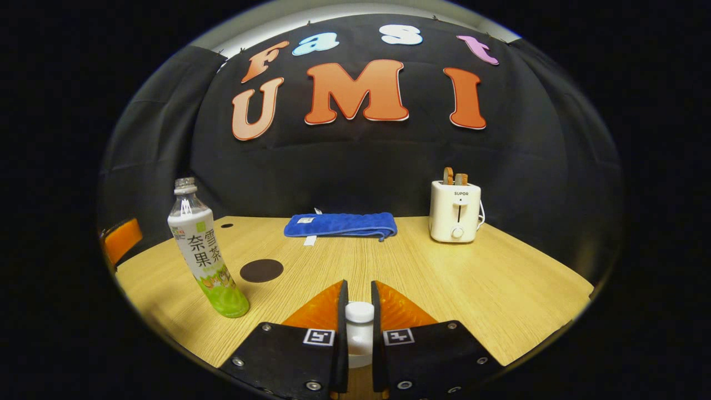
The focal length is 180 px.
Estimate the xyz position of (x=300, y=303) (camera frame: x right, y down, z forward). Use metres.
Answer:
(-0.083, 0.166, 0.219)

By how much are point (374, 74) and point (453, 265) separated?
29.91 inches

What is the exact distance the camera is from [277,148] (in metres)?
0.65

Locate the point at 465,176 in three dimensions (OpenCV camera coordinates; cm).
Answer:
(31.6, -9.2, 44.3)

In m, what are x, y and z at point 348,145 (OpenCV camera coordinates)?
(-0.030, -0.248, 0.621)

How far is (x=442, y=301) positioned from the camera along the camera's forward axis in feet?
0.67

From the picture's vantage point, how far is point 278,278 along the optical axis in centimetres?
28.3

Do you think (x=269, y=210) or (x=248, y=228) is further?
(x=269, y=210)

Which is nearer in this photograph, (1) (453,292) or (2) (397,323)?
(2) (397,323)

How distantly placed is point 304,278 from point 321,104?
2.175 ft

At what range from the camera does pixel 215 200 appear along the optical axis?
74.4 cm

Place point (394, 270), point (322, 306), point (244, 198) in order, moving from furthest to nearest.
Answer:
point (244, 198)
point (394, 270)
point (322, 306)

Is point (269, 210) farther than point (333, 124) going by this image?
Yes

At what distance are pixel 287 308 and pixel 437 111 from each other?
30.53 inches

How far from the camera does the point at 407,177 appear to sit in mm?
632

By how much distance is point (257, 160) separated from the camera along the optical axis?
664mm

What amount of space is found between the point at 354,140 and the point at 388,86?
0.952 feet

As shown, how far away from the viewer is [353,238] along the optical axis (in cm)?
50.6

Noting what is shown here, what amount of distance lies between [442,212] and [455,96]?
1.779 ft

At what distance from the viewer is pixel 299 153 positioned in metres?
0.65

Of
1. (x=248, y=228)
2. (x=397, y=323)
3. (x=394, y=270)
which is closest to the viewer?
(x=397, y=323)

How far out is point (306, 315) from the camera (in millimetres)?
89

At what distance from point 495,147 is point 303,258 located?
2.691ft
